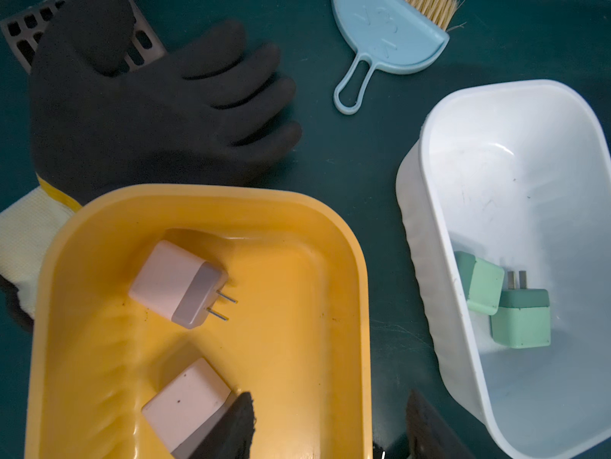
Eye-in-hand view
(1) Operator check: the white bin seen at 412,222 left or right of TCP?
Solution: right
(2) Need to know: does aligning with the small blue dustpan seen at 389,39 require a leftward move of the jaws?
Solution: nope
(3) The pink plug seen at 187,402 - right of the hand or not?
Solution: nope
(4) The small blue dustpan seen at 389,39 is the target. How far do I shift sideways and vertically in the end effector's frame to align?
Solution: right 0.054 metres; up 0.139 metres
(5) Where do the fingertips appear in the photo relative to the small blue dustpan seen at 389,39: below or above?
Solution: below
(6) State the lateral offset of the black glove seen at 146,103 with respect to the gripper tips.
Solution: left 0.118 metres
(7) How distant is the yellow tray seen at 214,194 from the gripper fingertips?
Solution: 0.110 metres
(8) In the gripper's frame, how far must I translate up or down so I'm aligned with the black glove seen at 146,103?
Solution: up 0.090 metres
